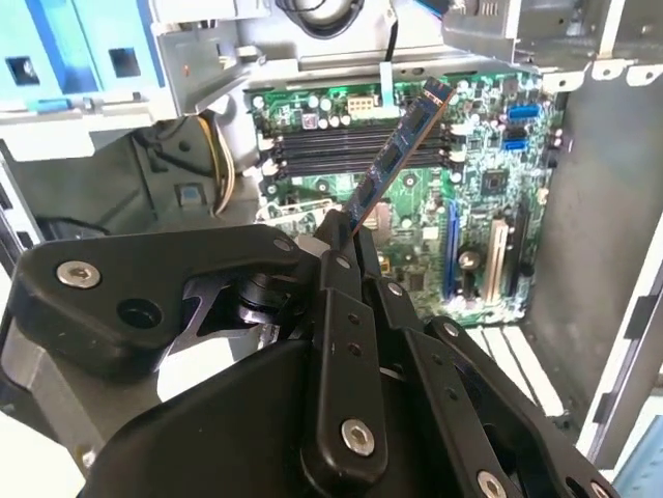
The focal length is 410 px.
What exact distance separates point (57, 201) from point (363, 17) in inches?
9.44

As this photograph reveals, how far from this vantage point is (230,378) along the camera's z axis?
7.1 centimetres

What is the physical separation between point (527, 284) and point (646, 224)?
0.533ft

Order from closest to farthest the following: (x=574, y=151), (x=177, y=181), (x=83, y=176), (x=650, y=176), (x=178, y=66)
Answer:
(x=178, y=66)
(x=650, y=176)
(x=83, y=176)
(x=574, y=151)
(x=177, y=181)

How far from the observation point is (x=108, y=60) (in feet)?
0.536

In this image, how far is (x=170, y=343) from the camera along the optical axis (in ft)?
0.223

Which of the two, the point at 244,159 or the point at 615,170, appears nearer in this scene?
the point at 615,170

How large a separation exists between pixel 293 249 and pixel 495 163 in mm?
275

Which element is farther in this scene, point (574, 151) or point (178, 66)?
point (574, 151)

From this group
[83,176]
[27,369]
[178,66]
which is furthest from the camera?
[83,176]

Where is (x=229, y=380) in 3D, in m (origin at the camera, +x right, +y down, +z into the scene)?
(-0.017, 0.023, 0.070)

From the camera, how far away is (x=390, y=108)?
1.024ft

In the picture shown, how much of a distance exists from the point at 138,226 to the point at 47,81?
0.185 m

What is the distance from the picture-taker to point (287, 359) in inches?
3.18

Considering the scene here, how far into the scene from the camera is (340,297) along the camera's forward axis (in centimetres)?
9.7

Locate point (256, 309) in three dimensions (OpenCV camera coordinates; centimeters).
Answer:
(-2.0, 1.7, 11.0)

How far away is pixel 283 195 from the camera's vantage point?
356 mm

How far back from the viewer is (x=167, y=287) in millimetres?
77

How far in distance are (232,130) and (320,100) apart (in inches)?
3.11

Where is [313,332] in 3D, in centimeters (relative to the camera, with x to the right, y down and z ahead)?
(-0.4, 1.9, 9.2)

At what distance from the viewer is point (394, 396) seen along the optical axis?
3.29 inches

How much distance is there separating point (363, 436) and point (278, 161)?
0.961 feet

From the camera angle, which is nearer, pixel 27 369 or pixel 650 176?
pixel 27 369
